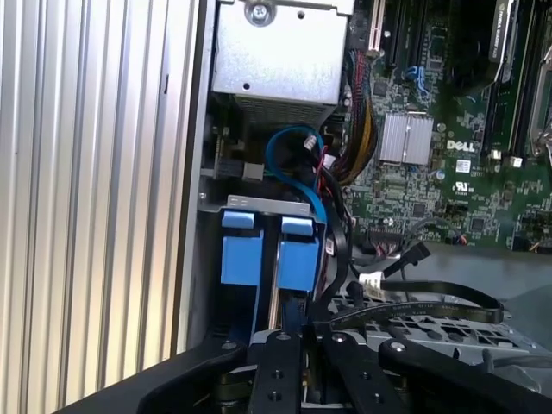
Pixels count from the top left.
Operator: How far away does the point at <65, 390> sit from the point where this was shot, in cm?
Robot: approximately 34.8 cm
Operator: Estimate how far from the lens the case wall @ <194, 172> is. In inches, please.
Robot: approximately 6.6 in
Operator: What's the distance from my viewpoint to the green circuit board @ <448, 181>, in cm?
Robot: approximately 31.5 cm
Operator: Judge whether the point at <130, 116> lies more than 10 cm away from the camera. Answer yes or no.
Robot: yes
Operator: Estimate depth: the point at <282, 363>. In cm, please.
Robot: approximately 9.7 cm
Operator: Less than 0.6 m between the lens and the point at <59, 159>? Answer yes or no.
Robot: yes
